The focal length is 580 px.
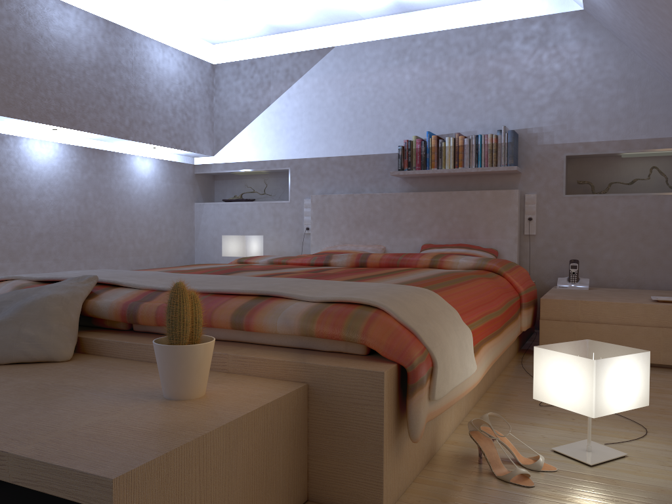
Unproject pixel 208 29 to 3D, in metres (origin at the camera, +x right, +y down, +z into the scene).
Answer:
(-1.07, -1.86, 4.87)

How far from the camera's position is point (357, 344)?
1.58m

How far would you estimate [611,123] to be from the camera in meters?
3.90

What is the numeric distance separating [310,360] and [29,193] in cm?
317

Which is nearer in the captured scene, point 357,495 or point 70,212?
point 357,495

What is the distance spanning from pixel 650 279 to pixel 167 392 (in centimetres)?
349

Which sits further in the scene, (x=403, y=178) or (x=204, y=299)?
(x=403, y=178)

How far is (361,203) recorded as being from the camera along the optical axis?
4.58 meters

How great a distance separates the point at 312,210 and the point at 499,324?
260 centimetres

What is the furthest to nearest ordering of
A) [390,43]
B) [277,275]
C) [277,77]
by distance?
1. [277,77]
2. [390,43]
3. [277,275]

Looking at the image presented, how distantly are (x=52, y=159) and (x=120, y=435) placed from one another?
3.48 meters

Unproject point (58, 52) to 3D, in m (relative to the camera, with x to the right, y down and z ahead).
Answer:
(-1.82, -1.31, 3.82)

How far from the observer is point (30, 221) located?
391 cm

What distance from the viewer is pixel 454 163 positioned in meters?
4.19

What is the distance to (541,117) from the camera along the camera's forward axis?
409cm

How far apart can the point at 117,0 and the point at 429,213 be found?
277cm

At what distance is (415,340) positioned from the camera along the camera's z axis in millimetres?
1535

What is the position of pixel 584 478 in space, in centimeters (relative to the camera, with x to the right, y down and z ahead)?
(70, 64, 165)

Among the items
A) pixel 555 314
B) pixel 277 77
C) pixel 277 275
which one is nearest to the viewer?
pixel 277 275

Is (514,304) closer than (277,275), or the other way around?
(277,275)

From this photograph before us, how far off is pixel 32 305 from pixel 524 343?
9.12ft

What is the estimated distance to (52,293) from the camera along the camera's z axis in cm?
183

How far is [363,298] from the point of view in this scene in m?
1.65
